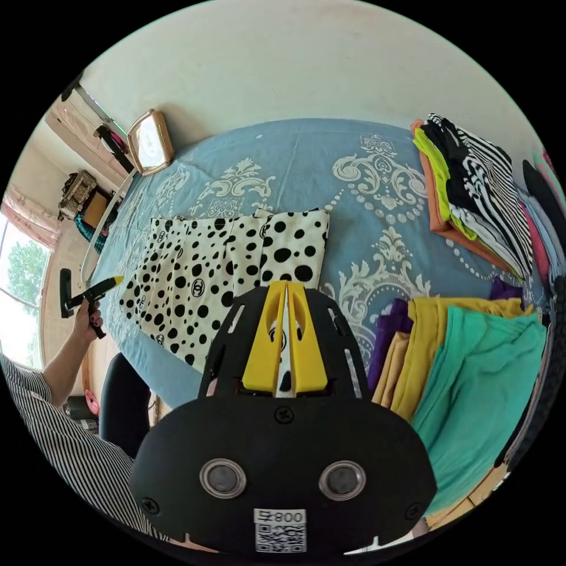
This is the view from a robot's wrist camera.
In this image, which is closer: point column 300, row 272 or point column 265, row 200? Should be point column 300, row 272.
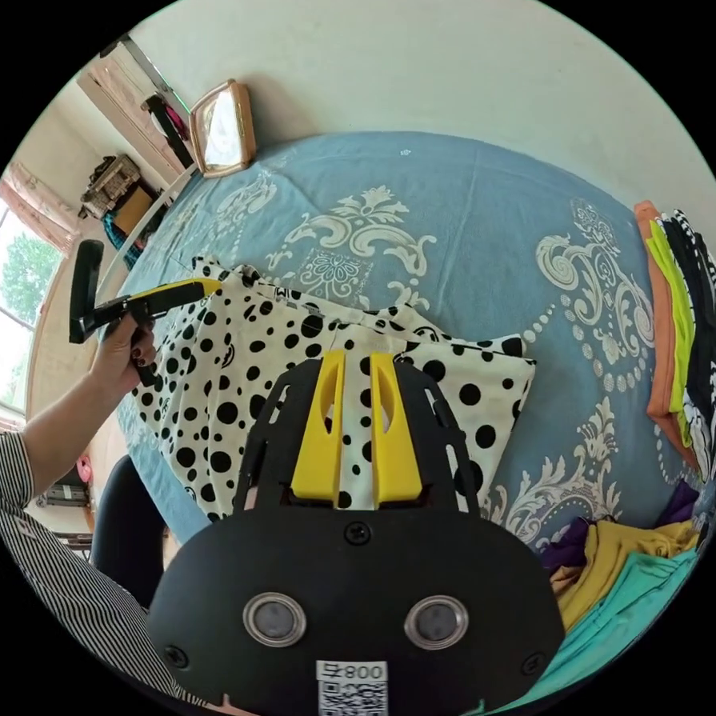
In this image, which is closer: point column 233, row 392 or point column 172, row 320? Should be point column 233, row 392.
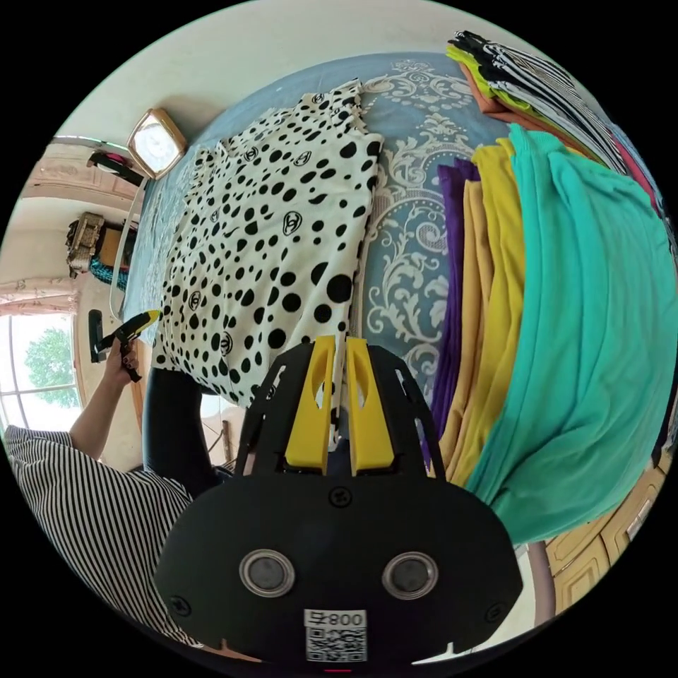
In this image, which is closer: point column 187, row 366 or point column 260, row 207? Should be point column 260, row 207.
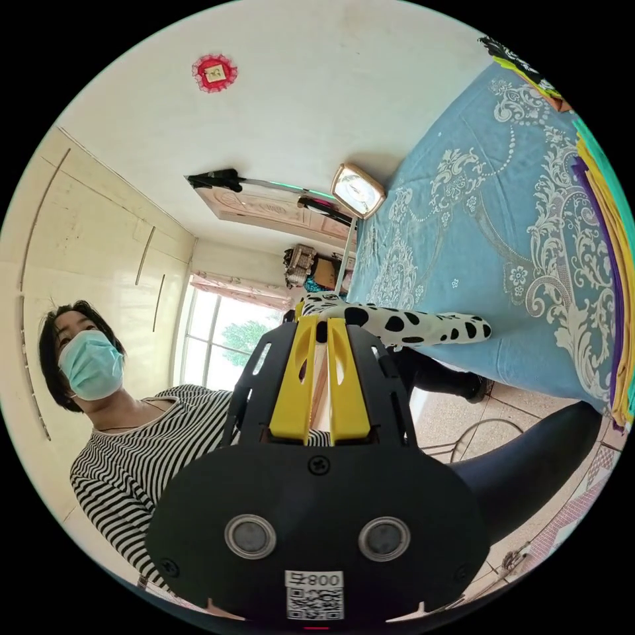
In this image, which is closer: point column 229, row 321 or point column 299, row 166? Should be point column 299, row 166.
